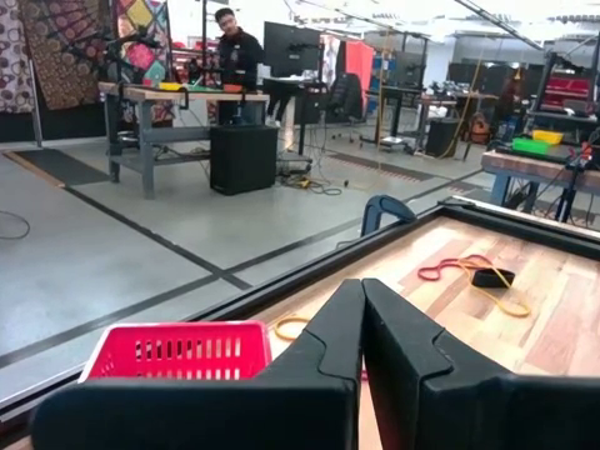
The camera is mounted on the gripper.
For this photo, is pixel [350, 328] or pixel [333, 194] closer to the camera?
Pixel [350, 328]
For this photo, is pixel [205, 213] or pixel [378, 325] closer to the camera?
Pixel [378, 325]
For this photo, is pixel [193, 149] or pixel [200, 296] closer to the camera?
Pixel [200, 296]
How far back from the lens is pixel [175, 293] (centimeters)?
212 centimetres
